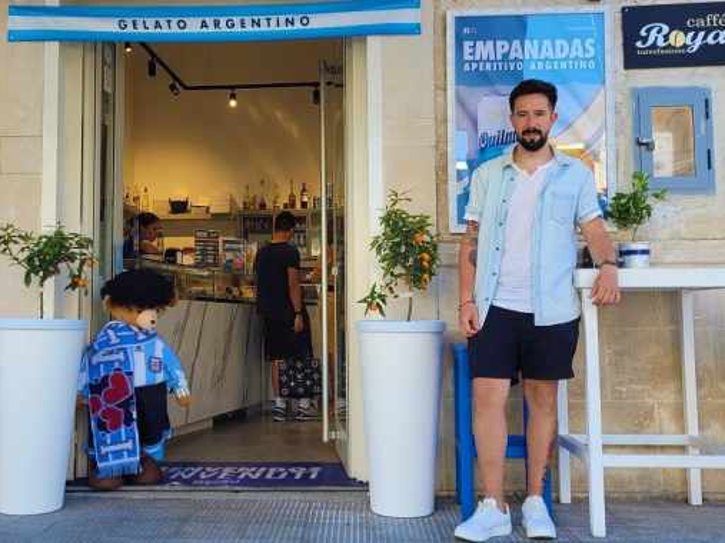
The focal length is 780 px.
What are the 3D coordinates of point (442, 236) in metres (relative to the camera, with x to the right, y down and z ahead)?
(0.38, -0.16, 3.66)

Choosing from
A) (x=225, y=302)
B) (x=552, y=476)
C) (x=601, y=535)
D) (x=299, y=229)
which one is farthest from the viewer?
(x=299, y=229)

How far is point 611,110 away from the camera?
3.68 metres

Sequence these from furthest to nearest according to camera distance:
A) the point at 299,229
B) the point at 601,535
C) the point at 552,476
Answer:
the point at 299,229 > the point at 552,476 > the point at 601,535

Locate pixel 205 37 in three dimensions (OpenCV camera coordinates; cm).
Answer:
(-76, -113, 372)

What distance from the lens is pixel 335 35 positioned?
3.64 m

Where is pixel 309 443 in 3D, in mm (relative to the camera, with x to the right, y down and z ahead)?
(-337, 1096, 4938)

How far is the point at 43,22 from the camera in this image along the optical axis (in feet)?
12.0

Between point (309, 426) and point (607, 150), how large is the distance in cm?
308

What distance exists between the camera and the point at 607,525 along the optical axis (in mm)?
3131

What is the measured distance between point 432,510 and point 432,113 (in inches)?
71.2

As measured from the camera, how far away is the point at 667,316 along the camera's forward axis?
12.0 ft

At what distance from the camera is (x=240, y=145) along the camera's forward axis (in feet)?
31.7

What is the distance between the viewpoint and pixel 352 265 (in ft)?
12.6

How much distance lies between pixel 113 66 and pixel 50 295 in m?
1.40

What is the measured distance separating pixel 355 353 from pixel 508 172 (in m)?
1.24

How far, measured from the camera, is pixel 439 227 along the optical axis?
3.67 metres

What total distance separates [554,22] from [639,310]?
4.66ft

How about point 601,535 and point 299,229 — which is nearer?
point 601,535

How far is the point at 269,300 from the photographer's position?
599 cm

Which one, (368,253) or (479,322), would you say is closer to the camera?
(479,322)

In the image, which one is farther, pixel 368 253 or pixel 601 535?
pixel 368 253

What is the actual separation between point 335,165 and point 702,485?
2.47m
